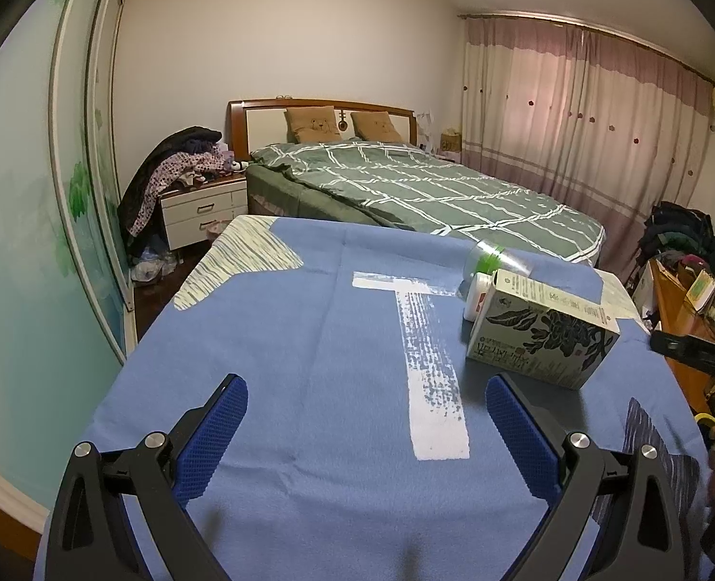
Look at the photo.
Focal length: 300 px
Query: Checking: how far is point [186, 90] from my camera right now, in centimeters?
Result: Depth: 145.3 centimeters.
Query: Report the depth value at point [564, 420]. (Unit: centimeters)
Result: 17.6 centimeters, roughly.
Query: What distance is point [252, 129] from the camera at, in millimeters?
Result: Somewhere near 1864 millimeters.
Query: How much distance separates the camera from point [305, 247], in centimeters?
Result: Approximately 35.2 centimeters.
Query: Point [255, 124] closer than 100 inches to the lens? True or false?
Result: true
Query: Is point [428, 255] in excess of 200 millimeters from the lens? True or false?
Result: true
